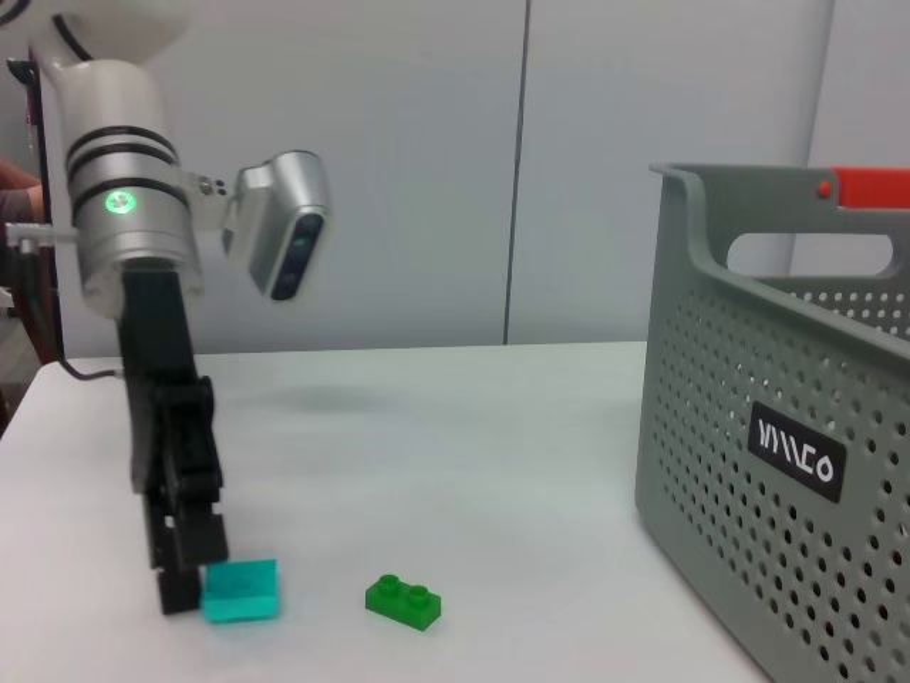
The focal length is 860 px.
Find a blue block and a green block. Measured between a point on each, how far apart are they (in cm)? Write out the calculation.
Blue block: pixel (242, 589), depth ≈ 39.2 cm
Green block: pixel (413, 605), depth ≈ 38.8 cm
Difference across the image ≈ 7.7 cm
Depth difference = 39.2 - 38.8 = 0.4 cm
Straight-line distance = √(difference across the image² + depth difference²) = √(7.7² + 0.4²) = 7.7 cm
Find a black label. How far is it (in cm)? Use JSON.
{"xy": [804, 454], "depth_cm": 32.3}
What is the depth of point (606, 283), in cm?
85.1
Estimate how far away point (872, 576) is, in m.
0.294
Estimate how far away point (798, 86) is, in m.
0.810
